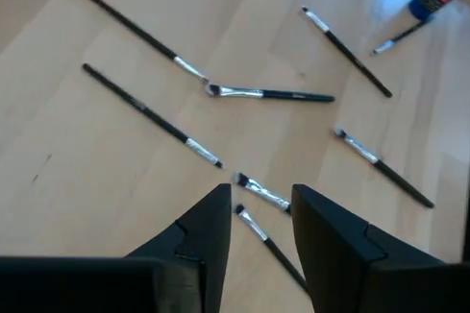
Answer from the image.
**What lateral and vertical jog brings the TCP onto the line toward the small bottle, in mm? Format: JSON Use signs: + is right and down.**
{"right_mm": 237, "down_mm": -85}

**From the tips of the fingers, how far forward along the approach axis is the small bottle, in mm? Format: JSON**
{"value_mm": 336}

